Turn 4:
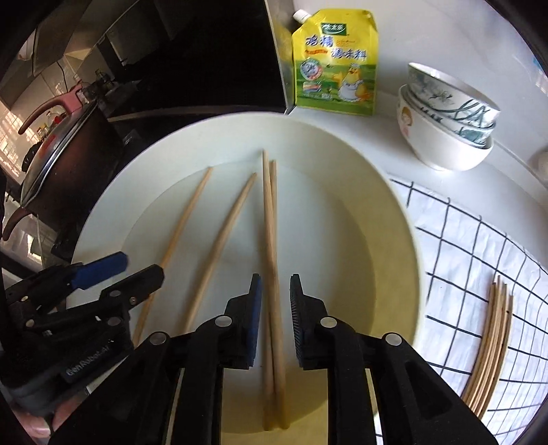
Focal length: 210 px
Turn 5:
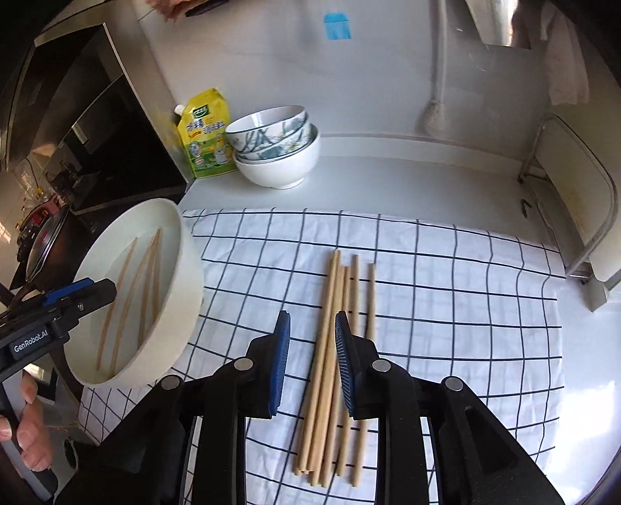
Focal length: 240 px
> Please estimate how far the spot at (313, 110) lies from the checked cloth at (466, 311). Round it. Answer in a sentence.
Going straight from the spot at (313, 110) to the checked cloth at (466, 311) covers 36 centimetres.
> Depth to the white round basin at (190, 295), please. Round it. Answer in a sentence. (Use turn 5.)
The range from the camera to the white round basin at (190, 295) is 24 centimetres.
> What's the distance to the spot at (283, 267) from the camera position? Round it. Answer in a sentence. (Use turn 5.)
The spot at (283, 267) lies at roughly 28 centimetres from the camera.
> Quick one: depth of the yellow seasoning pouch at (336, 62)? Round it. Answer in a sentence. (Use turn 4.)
The distance from the camera to the yellow seasoning pouch at (336, 62) is 21 centimetres.
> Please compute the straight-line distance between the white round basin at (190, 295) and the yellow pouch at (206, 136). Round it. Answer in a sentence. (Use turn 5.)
The yellow pouch at (206, 136) lies at a distance from the white round basin at (190, 295) of about 32 centimetres.
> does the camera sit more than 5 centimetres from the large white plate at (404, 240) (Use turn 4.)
Yep.
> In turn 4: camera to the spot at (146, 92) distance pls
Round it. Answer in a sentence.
Relative to the camera, the spot at (146, 92) sits at a depth of 35 centimetres.
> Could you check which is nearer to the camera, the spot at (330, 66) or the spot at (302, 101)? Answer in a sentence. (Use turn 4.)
From the camera's viewpoint, the closer of the spot at (330, 66) and the spot at (302, 101) is the spot at (330, 66).
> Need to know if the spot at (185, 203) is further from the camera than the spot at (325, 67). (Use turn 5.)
Yep.
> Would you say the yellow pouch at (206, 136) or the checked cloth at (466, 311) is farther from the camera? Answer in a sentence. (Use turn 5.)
Measured from the camera, the farther of the yellow pouch at (206, 136) and the checked cloth at (466, 311) is the yellow pouch.
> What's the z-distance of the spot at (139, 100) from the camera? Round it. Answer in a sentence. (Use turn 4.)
The z-distance from the camera to the spot at (139, 100) is 39 centimetres.
